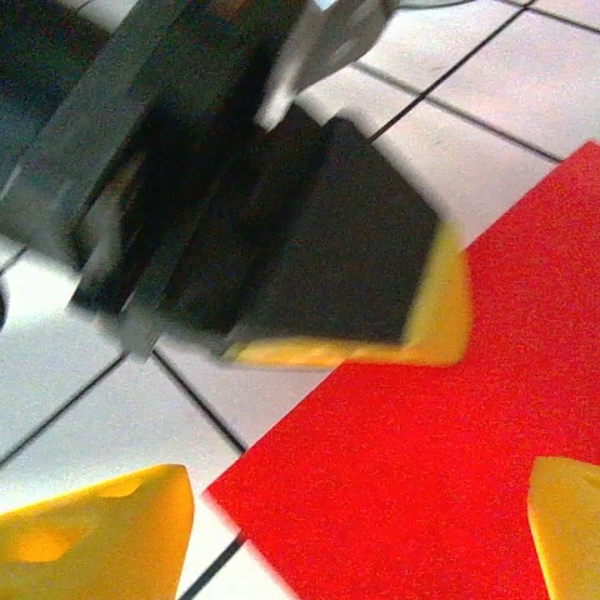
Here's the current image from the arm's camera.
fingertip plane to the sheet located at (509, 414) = 4.1 cm
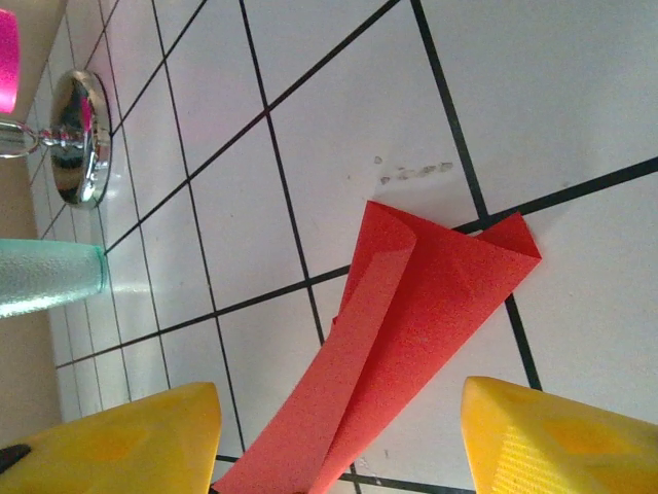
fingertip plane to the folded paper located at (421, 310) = 5.7 cm
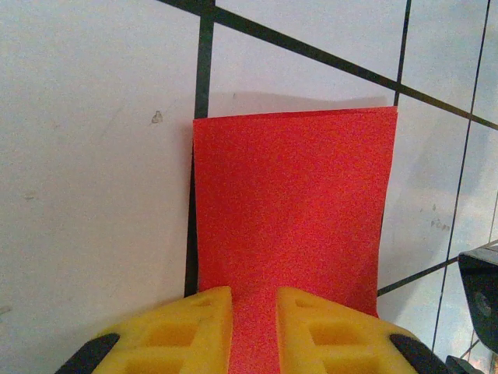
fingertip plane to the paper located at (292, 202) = 1.8 cm
